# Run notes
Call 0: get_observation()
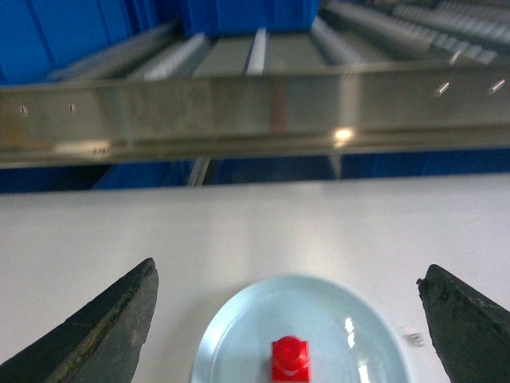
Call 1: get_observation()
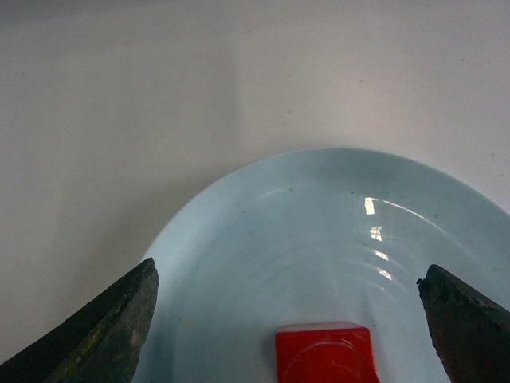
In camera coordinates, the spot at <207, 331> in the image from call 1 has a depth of 14.2 cm.
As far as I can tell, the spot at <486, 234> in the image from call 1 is 13.9 cm from the camera.
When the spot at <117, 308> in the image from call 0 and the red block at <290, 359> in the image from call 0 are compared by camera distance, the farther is the red block at <290, 359> in the image from call 0.
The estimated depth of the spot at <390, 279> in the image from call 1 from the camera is 14.2 cm.
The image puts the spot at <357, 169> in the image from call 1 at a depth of 15.9 cm.
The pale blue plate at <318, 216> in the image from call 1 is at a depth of 15.5 cm.
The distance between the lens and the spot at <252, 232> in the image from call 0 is 42.4 cm.
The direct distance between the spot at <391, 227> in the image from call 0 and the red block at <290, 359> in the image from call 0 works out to 24.5 cm.
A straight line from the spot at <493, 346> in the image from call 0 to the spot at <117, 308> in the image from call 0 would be 8.8 cm long.
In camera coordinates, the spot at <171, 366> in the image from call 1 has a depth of 13.7 cm.
